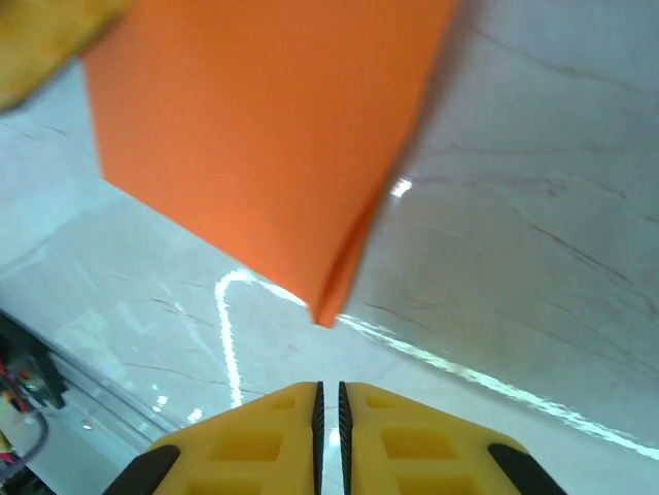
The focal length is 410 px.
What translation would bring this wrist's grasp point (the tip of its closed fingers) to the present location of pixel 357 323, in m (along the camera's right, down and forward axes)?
(0.007, -0.016, 0.011)

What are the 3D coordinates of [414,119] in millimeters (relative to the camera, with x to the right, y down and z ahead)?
(16, -23, 71)

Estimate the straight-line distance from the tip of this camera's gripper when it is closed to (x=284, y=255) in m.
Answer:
0.038

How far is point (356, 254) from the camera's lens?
9.3cm

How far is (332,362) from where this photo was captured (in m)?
0.117

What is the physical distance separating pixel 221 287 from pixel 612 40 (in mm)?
111

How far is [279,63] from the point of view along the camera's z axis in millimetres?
79

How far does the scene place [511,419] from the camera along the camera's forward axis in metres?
0.092

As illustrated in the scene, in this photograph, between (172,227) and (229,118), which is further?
(172,227)

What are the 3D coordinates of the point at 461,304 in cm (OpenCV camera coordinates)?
(2.9, 1.2, 8.4)

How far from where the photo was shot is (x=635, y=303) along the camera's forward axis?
66mm

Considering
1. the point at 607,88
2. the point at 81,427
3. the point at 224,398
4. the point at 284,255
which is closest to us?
the point at 607,88

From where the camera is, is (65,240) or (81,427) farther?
(81,427)

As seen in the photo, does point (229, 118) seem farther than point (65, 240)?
No

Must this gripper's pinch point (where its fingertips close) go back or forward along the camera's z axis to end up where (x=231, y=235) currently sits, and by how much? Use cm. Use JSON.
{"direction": "forward", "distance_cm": 2.0}

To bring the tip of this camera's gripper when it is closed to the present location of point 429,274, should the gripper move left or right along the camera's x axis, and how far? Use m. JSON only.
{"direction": "right", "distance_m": 0.021}

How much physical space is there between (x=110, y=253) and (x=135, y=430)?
0.162 metres

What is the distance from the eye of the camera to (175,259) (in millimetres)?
135

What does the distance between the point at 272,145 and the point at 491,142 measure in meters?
0.046

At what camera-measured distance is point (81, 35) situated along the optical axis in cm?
9.0

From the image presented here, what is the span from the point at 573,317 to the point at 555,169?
2.8 centimetres

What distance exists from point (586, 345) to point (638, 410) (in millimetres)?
16

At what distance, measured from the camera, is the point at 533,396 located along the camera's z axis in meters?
0.086

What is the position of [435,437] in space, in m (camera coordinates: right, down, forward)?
(0.019, 0.032, 0.068)

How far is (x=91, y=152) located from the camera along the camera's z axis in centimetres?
13.1

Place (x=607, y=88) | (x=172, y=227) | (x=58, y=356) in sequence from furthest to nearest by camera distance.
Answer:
(x=58, y=356) > (x=172, y=227) > (x=607, y=88)
